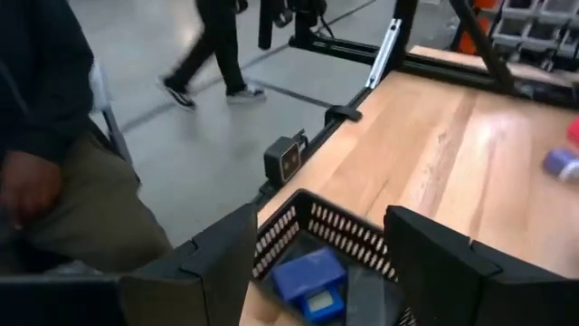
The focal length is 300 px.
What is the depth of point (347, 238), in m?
0.302
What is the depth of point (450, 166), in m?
0.421
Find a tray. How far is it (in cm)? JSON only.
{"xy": [308, 225], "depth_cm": 32.7}
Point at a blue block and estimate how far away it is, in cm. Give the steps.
Pixel: (314, 272)
Edge pixels: (277, 287), (339, 262)
Size in the image = √((339 − 277)² + (287 − 262)²) = 67 px
Actual size ≈ 6.1 cm
Depth = focal length × actual size ÷ size in the image = 300 × 6.1 ÷ 67 = 27.3 cm
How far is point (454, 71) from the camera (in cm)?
61.5
